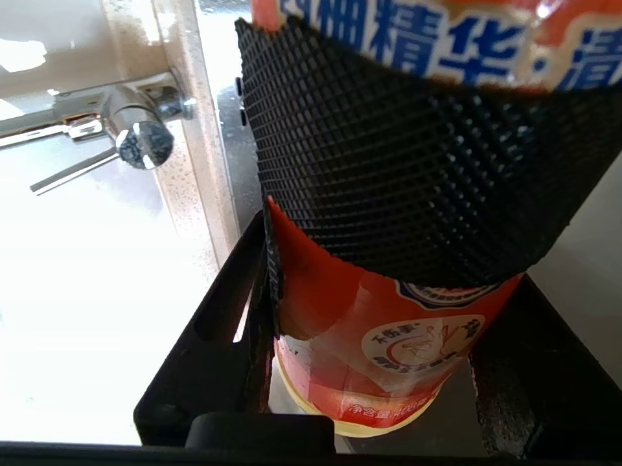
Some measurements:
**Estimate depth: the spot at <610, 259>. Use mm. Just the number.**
308

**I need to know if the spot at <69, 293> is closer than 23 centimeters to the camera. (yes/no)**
No

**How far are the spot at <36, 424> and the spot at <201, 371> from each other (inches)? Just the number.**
26.4

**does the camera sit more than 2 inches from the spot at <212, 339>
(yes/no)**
Yes

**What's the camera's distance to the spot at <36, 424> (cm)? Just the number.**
59.7

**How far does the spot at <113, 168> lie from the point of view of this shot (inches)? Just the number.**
18.4

